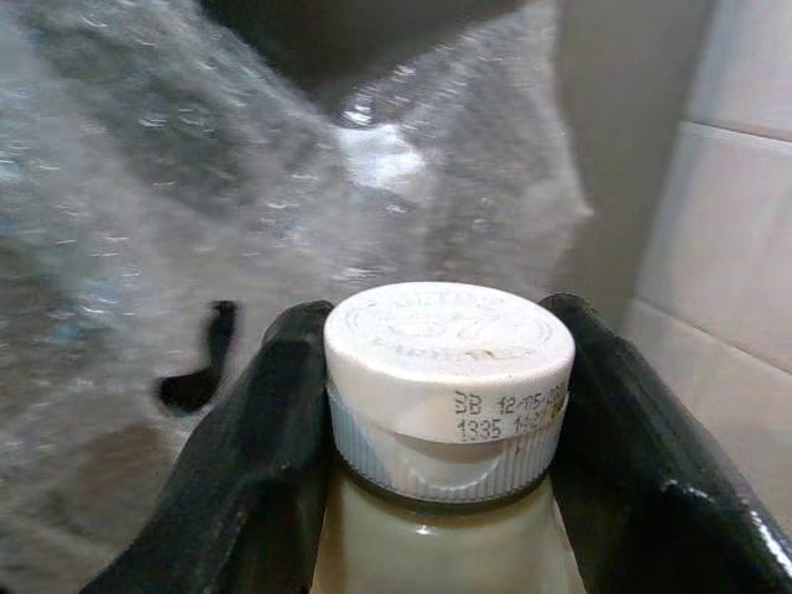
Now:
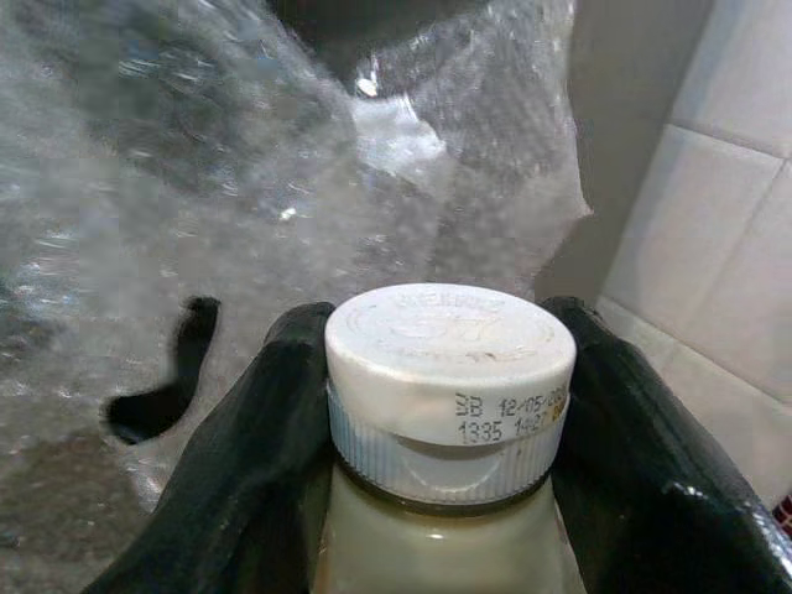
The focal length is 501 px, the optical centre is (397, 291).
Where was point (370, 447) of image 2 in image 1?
moved
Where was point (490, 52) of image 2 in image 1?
[472, 75]
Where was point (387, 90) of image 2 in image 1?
[379, 118]
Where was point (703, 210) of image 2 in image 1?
[731, 204]
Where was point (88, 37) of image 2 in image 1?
[121, 102]
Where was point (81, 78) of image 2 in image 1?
[117, 133]
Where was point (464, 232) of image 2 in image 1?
[459, 235]
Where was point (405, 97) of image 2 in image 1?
[394, 122]
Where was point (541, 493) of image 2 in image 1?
on the gripper
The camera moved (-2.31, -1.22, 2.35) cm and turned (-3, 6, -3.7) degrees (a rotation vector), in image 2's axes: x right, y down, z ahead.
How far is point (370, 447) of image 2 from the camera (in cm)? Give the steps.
Match in image 1: it moved, so can't triangulate
Depth ≈ 6.5 cm
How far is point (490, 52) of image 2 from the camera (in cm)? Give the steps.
Match in image 1: (472, 75)
Lens distortion: small
Corrected for the turn = (472, 75) rotated by (3, -6, 3.7) degrees = (435, 50)
Parallax in x = 435 - 490 = -55 px
Pixels from centre = 435 - 397 = 38 px
Depth = (focal length * move right - pixels from centre * move ahead) / parallax = (501 * (-2.31) - 38 * 2.35) / (-55) = (-1157.31 - 89.3) / (-55) = -1246.61 / (-55) = 22.7 cm
